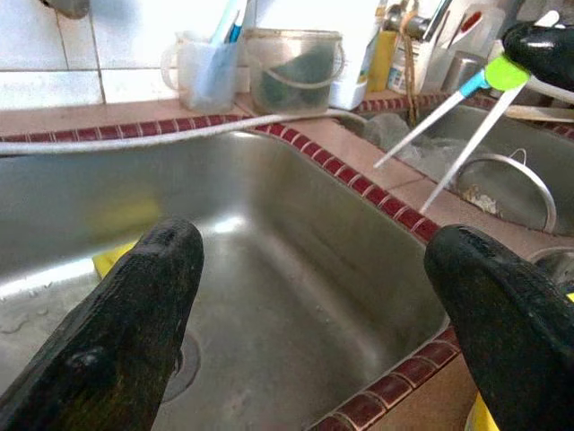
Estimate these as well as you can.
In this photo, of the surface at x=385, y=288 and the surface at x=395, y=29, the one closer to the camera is the surface at x=385, y=288.
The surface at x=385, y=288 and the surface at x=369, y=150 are 16 centimetres apart.
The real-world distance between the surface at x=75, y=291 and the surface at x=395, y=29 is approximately 58 centimetres.
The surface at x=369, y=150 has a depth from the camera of 41 centimetres.
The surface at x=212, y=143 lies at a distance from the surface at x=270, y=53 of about 12 centimetres.
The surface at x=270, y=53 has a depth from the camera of 39 centimetres.
